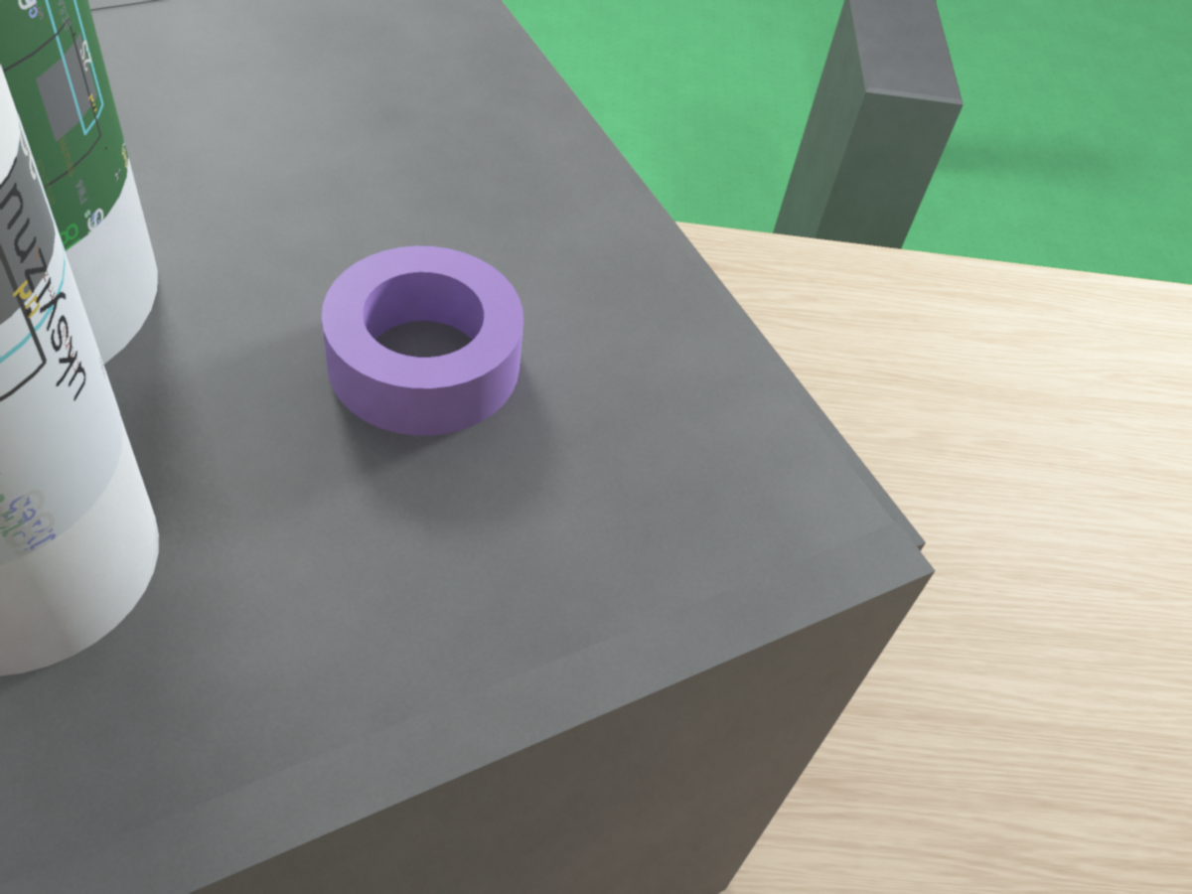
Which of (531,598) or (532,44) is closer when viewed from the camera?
(531,598)

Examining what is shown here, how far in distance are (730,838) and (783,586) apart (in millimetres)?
177

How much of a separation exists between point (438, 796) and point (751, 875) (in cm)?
30.1

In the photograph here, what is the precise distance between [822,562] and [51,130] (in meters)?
0.207

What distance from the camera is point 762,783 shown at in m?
0.372

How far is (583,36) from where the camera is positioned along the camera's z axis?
2363 mm

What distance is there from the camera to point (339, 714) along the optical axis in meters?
0.244

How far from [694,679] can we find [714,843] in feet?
0.571

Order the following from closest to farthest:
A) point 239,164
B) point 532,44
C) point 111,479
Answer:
point 111,479, point 239,164, point 532,44

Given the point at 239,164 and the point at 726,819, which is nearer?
the point at 239,164

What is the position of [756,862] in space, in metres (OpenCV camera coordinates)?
(0.072, 0.187, 0.502)

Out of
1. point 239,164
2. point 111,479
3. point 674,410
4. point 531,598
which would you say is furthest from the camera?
point 239,164

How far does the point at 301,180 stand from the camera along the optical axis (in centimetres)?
35.2

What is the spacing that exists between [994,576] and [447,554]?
431 mm

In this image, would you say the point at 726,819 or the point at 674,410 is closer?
the point at 674,410

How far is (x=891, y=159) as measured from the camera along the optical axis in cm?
138.7

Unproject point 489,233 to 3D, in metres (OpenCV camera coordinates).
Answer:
(-0.033, -0.066, 0.347)

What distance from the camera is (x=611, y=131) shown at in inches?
85.29

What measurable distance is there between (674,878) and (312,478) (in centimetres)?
23.3

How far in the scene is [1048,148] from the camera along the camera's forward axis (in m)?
2.301

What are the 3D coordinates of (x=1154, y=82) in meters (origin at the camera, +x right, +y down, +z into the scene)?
(1.259, -0.820, 2.510)

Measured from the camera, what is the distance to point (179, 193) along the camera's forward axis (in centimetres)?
34.2

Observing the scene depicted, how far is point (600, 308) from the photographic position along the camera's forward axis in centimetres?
33.2
